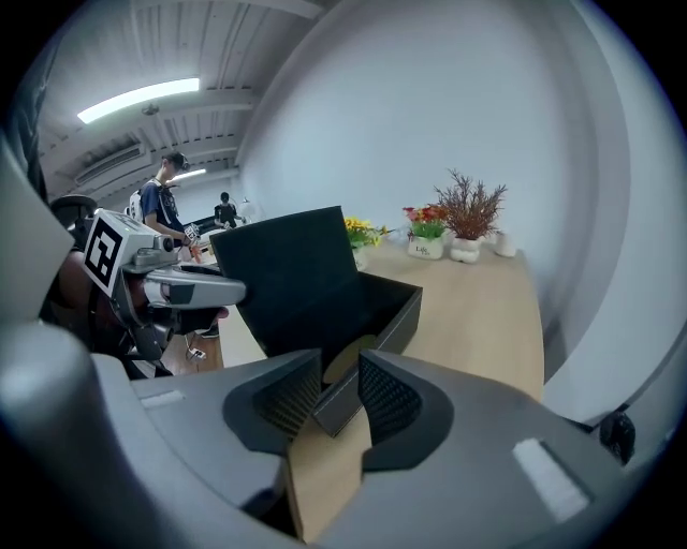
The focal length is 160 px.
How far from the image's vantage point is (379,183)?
0.977 meters

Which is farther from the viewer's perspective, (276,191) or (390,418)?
(276,191)

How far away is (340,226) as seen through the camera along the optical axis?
0.234 m

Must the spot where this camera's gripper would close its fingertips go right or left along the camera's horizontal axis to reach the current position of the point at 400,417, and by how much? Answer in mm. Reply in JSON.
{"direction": "right", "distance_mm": 38}

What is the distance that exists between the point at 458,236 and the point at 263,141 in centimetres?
295.3

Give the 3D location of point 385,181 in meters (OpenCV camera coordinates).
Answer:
(0.271, -0.582, 0.938)

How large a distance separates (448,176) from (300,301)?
0.903 m

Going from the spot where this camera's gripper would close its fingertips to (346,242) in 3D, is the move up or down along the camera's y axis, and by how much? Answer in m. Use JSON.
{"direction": "up", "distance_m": 0.098}

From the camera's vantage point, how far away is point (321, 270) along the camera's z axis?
21.9 cm

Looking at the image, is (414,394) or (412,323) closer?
(414,394)

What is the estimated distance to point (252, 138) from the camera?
224.1cm

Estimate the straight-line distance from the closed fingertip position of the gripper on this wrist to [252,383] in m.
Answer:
0.060

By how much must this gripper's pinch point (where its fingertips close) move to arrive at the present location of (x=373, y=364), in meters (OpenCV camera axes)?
(0.026, 0.005, -0.013)

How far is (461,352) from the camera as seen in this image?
0.673ft

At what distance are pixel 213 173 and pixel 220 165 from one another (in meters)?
0.300

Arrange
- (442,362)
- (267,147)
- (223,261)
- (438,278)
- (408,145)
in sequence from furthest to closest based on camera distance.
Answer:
(267,147)
(408,145)
(438,278)
(442,362)
(223,261)

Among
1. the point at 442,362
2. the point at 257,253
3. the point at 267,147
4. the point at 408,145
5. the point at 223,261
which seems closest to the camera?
the point at 223,261

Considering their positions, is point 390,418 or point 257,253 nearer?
point 390,418

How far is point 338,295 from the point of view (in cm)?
23.8

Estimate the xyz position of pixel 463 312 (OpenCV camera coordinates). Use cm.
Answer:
(24.3, 8.2, 28.0)

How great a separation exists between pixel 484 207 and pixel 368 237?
36.3cm

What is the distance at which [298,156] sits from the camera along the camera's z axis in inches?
58.80

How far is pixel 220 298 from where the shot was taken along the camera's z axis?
5.30 inches

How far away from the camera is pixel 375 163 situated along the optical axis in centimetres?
93.4

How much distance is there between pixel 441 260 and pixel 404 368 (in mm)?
537

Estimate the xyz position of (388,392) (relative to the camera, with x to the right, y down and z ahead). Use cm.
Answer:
(2.5, 6.9, 7.8)

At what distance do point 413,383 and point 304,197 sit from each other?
1.914m
